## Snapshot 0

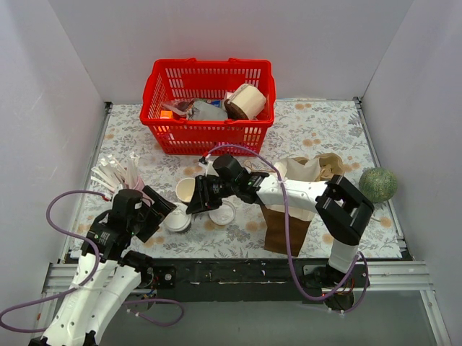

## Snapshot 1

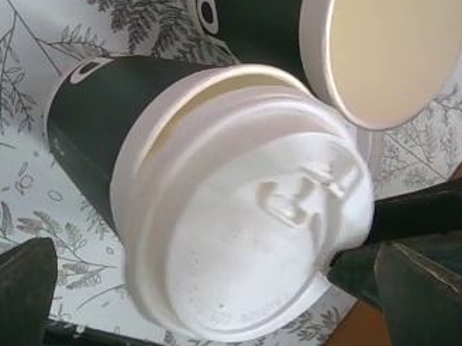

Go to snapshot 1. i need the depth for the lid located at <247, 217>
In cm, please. 16.6 centimetres
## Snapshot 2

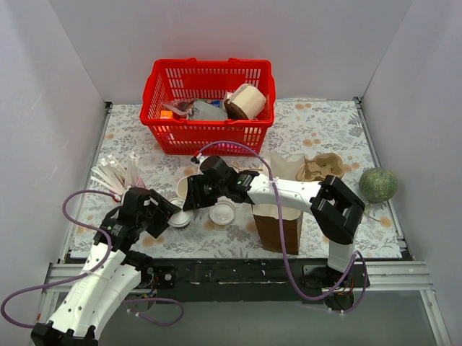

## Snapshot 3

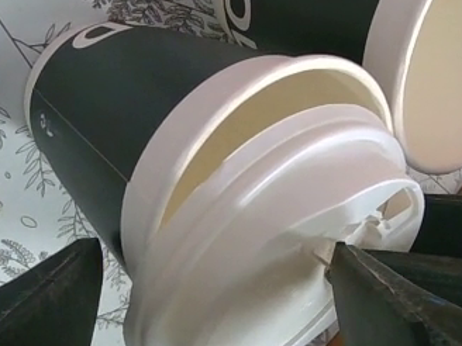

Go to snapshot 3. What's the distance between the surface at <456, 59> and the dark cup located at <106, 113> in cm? 11.3 centimetres
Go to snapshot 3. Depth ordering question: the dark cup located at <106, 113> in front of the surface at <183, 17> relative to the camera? Yep
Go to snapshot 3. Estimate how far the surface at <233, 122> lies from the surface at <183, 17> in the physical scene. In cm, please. 12.0 centimetres
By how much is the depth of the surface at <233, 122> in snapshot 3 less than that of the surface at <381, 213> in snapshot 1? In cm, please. 9.2 centimetres
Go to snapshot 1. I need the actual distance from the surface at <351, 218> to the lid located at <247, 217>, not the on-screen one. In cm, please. 4.5 centimetres
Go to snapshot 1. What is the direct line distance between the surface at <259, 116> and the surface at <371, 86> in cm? 7.1 centimetres
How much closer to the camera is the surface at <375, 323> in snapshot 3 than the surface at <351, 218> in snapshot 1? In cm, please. 8.4 centimetres
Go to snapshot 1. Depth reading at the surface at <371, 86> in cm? 21.3 centimetres
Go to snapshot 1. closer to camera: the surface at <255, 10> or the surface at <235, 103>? The surface at <235, 103>
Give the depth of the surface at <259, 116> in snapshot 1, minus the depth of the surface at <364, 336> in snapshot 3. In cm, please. 4.5 centimetres
